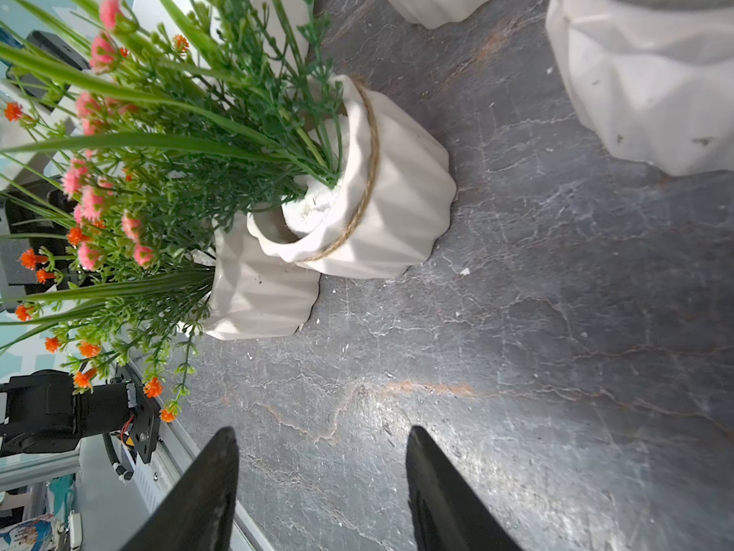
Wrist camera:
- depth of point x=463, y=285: 0.179m
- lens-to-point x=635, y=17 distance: 0.081m
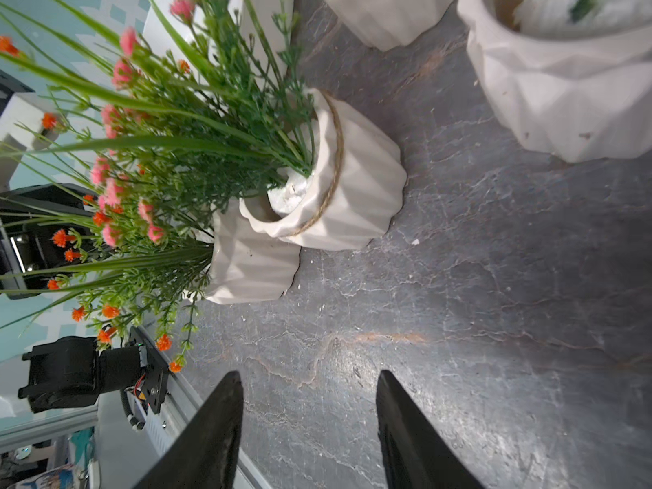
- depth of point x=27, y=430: 0.591m
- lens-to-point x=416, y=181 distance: 0.185m
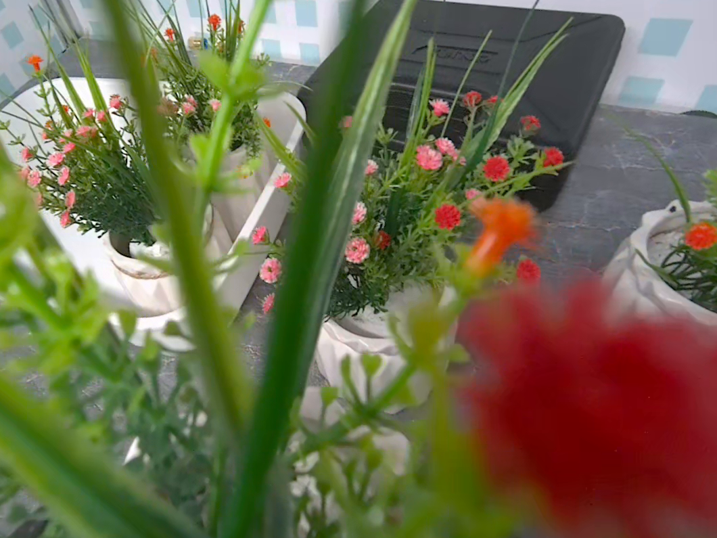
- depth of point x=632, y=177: 0.425m
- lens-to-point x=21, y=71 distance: 0.686m
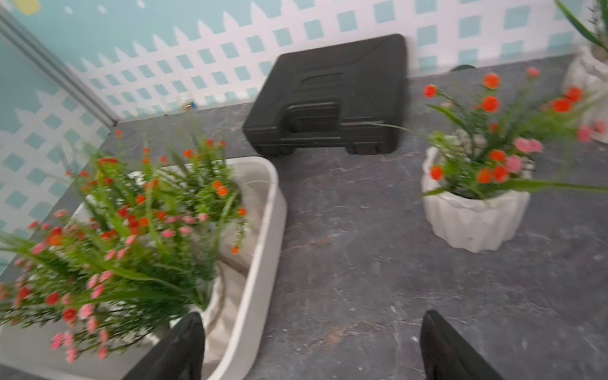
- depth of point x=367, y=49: 0.434m
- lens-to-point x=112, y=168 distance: 0.304m
